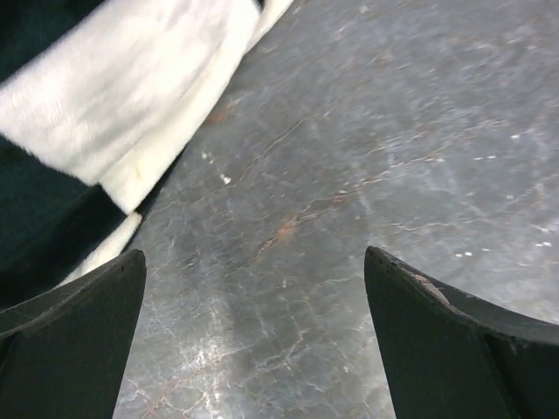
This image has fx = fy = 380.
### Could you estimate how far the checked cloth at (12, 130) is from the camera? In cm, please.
approx. 15.4 cm

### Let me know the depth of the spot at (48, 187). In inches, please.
approx. 7.4 in

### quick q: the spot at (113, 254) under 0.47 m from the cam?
yes

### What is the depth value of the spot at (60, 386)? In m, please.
approx. 0.083 m

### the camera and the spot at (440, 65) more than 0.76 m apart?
no

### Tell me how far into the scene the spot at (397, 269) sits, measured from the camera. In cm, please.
approx. 12.1 cm

